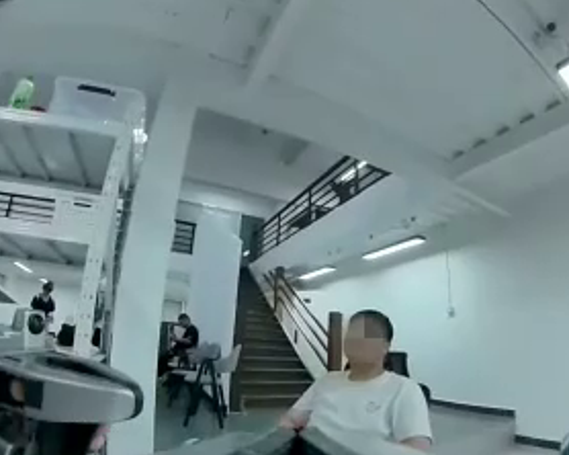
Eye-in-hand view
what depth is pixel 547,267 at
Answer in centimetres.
The camera is 268.5 centimetres from pixel 547,267.
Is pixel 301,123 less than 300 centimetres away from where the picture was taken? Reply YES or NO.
YES.
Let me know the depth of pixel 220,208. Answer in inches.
Maybe 328.3 inches.
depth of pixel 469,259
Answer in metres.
Estimated at 3.625 metres.
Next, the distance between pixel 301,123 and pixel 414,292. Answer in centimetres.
Estimated: 329.8 centimetres.
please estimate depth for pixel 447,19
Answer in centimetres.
Around 153.3 centimetres.
